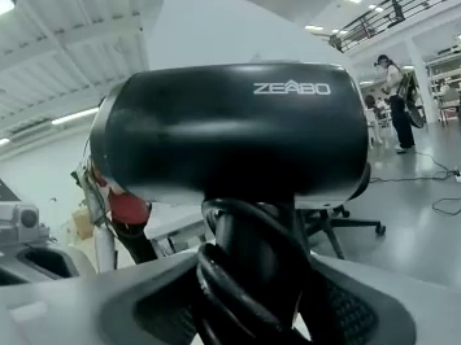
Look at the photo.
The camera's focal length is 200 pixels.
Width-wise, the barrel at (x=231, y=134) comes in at 65 millimeters.
